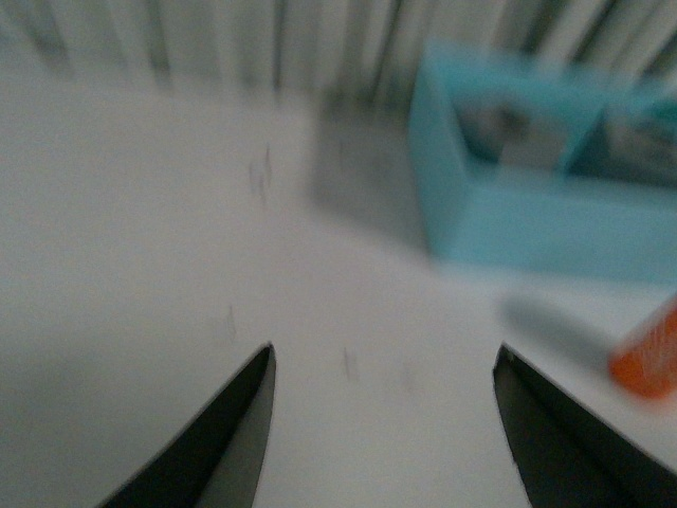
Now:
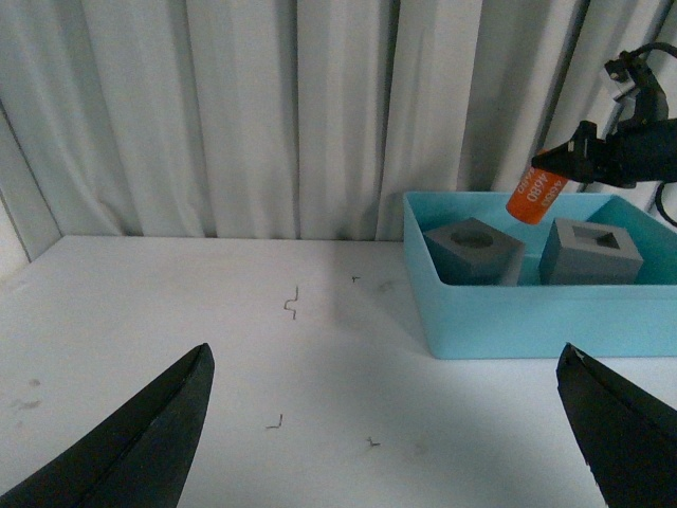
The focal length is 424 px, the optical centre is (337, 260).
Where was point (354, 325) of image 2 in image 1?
[339, 207]
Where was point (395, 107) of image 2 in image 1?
out of view
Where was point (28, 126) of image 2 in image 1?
out of view
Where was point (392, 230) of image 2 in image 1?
[397, 95]
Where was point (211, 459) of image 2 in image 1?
[135, 361]
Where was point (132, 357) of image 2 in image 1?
[39, 215]
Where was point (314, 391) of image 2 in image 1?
[281, 284]
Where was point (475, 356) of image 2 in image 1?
[485, 262]
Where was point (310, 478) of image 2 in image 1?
hidden
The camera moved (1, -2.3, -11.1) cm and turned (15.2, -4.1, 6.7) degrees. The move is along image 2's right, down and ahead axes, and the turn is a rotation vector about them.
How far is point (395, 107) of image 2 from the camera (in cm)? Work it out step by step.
Same point in image 1: out of view, so can't triangulate
Depth: about 55.1 cm
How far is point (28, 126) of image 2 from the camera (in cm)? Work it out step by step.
Same point in image 1: out of view, so can't triangulate
Depth: about 56.5 cm
